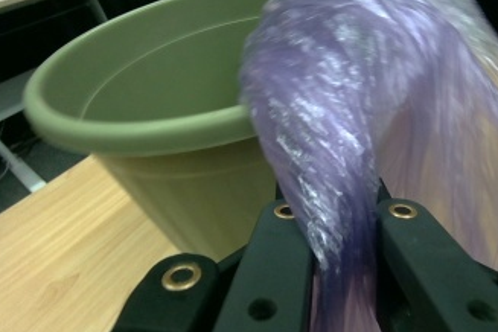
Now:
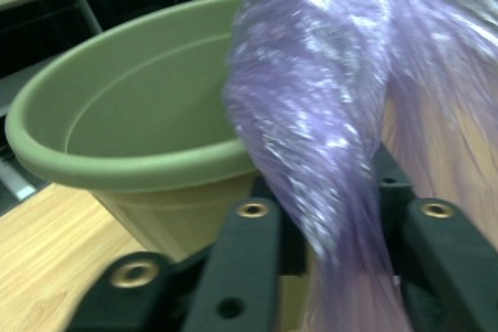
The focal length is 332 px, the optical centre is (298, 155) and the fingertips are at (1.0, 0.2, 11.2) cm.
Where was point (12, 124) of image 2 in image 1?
[31, 95]
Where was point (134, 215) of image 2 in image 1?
[147, 186]
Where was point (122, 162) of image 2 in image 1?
[136, 126]
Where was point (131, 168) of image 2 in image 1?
[145, 131]
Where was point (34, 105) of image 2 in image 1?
[52, 80]
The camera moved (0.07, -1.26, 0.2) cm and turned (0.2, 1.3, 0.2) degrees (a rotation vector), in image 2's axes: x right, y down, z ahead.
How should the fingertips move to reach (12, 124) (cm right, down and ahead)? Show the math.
In image 1: (31, 95)
Lens distortion: small
With the camera's turn undone = (31, 95) rotated by (-0.2, -1.3, -0.2) degrees = (18, 96)
Shift in y = 96 - 124 = -28 px
Pixels from centre = 96 - 155 = -59 px
Depth = (focal length * move down - pixels from centre * move ahead) / shift = (332 * (-1.26) - (-59) * 0.2) / (-28) = (-418.32 - (-11.8)) / (-28) = -406.52 / (-28) = 14.5 cm
Right of the camera = (x - centre x) * depth / focal length = (12 - 298) * 14.5 / 332 = -12.5 cm
Down from the camera = (y - centre y) * depth / focal length = (124 - 155) * 14.5 / 332 = -1.4 cm
Offset = (right, down, depth) - fingertips = (-12.5, -1.4, 14.5) - (1.0, 0.2, 11.2) = (-13.5, -1.6, 3.3) cm
Between the fingers? no
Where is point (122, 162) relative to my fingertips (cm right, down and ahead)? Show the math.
In image 1: (136, 126)
Lens distortion: small
With the camera's turn undone = (136, 126) rotated by (-0.2, -1.3, -0.2) degrees = (127, 127)
Shift in y = 127 - 162 = -35 px
Pixels from centre = 127 - 155 = -28 px
Depth = (focal length * move down - pixels from centre * move ahead) / shift = (332 * (-1.26) - (-28) * 0.2) / (-35) = (-418.32 - (-5.6)) / (-35) = -412.72 / (-35) = 11.8 cm
Right of the camera = (x - centre x) * depth / focal length = (122 - 298) * 11.8 / 332 = -6.3 cm
Down from the camera = (y - centre y) * depth / focal length = (162 - 155) * 11.8 / 332 = 0.2 cm
Offset = (right, down, depth) - fingertips = (-6.3, 0.2, 11.8) - (1.0, 0.2, 11.2) = (-7.3, 0.0, 0.6) cm
Between the fingers? no
